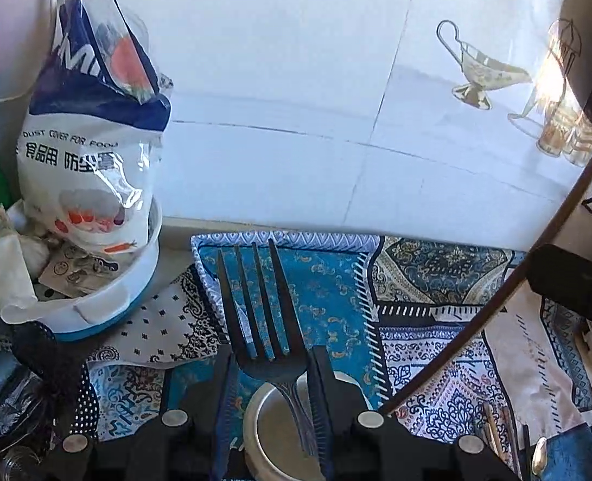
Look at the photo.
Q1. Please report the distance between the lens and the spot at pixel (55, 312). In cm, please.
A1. 20.4 cm

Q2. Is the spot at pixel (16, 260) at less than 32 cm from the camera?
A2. Yes

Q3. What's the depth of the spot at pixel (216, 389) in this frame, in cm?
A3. 8.8 cm

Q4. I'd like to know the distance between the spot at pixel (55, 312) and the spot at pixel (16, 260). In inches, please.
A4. 2.2 in

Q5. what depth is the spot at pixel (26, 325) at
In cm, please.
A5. 20.2 cm

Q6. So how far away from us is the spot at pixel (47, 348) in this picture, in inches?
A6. 8.1 in

